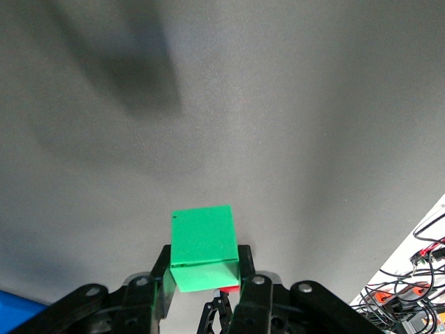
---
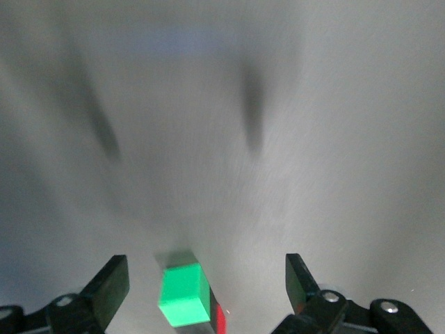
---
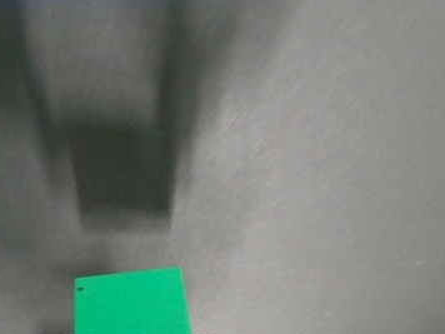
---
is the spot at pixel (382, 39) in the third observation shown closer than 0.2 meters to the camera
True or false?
true

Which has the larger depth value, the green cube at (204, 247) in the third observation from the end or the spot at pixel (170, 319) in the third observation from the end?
the spot at pixel (170, 319) in the third observation from the end

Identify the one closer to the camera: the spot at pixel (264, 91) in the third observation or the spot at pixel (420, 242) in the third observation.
the spot at pixel (264, 91) in the third observation

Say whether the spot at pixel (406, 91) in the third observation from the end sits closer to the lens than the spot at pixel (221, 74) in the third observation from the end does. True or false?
false

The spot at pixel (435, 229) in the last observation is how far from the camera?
about 0.199 meters

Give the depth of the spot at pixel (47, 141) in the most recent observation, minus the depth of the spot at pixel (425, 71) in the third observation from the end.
-0.053 meters

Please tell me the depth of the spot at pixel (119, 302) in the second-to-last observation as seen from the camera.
about 0.139 meters

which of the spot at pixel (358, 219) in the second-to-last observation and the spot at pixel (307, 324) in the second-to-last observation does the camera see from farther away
the spot at pixel (358, 219) in the second-to-last observation

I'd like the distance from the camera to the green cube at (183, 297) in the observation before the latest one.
about 0.210 meters

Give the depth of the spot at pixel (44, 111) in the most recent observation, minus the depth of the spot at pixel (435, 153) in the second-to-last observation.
-0.029 meters

